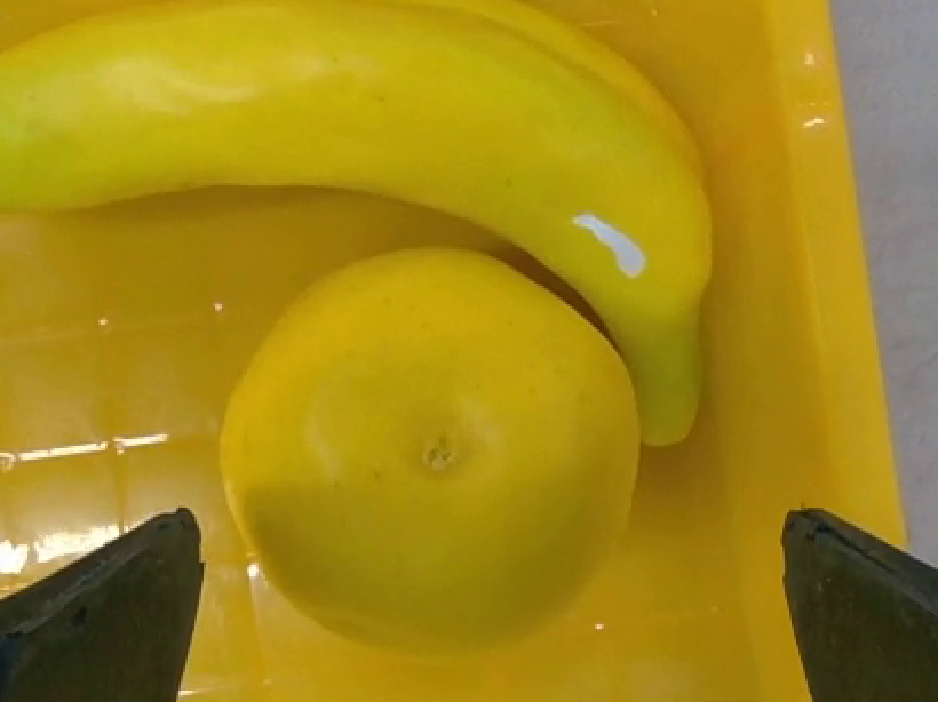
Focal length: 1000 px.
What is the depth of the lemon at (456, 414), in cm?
16.5
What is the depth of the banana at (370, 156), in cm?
17.2
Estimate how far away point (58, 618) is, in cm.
10.1
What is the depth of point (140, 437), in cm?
22.1
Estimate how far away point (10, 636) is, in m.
0.094
